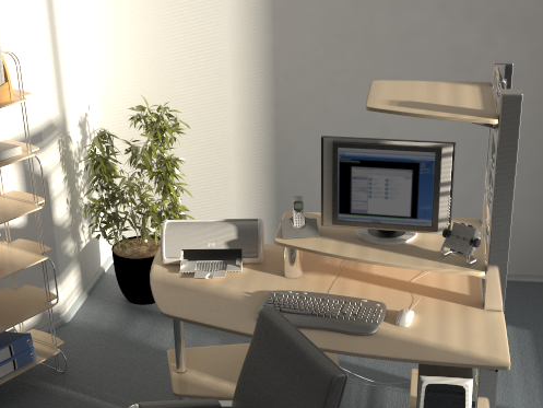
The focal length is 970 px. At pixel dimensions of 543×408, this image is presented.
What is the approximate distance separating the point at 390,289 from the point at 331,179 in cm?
50

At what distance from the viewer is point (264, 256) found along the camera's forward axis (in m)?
4.18

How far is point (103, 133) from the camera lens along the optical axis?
197 inches

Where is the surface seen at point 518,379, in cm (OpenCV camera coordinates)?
(118, 83, 458)

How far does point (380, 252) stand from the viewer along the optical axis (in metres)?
3.81

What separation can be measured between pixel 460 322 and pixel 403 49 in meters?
2.09

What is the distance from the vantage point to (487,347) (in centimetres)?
340

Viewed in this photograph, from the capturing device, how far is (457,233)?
3.71 meters

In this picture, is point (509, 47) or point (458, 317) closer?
point (458, 317)

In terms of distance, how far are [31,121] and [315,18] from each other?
1603 mm

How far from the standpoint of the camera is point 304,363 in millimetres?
2769

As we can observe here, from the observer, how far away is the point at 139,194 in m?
5.17

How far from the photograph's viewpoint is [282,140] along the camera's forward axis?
18.2 feet

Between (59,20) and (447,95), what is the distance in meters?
2.29

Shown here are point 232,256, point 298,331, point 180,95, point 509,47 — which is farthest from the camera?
point 180,95

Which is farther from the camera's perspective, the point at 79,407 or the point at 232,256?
the point at 79,407

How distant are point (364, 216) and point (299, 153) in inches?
67.1

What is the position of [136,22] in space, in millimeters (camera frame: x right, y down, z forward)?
(-749, -997, 5424)

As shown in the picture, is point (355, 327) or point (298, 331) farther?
point (355, 327)

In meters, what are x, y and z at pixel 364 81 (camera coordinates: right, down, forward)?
(0.51, -0.66, 5.35)

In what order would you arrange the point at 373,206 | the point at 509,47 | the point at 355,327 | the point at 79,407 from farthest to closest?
the point at 509,47
the point at 79,407
the point at 373,206
the point at 355,327

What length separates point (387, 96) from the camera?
3727 millimetres

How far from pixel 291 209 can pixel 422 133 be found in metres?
0.88
